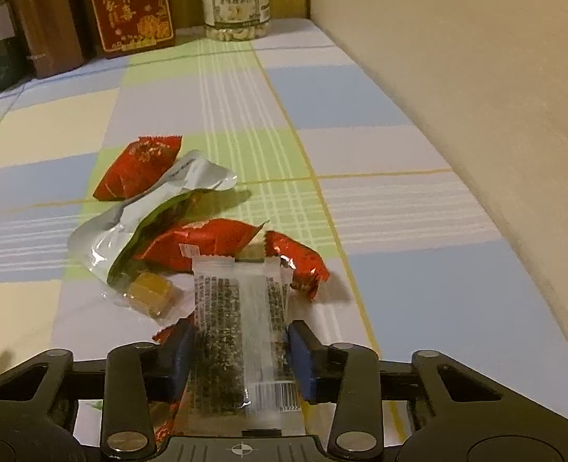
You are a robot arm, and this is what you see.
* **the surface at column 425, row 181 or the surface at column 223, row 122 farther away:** The surface at column 223, row 122.
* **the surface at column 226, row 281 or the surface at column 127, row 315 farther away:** The surface at column 127, row 315.
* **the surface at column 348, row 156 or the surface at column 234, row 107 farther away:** The surface at column 234, row 107.
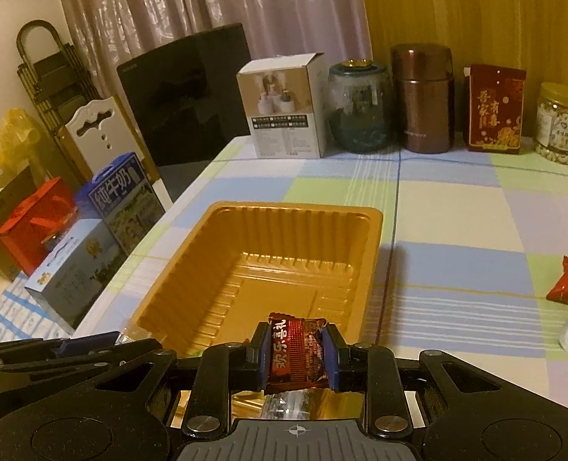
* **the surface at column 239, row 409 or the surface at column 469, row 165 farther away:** The surface at column 469, row 165.
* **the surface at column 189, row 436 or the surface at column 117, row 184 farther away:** The surface at column 117, row 184.
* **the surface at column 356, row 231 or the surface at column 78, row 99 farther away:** The surface at column 78, row 99.
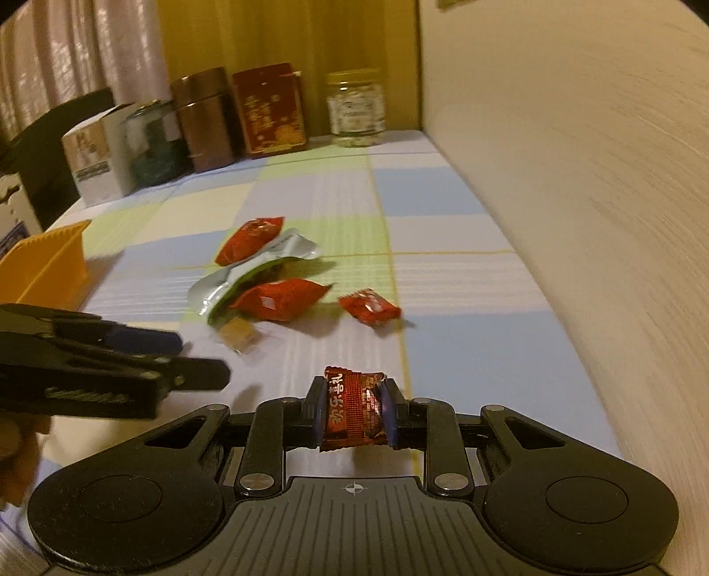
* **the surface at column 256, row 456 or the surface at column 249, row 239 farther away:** The surface at column 249, row 239.
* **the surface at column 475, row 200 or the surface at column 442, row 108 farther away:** The surface at column 442, row 108.
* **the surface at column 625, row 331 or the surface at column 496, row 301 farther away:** The surface at column 496, row 301.
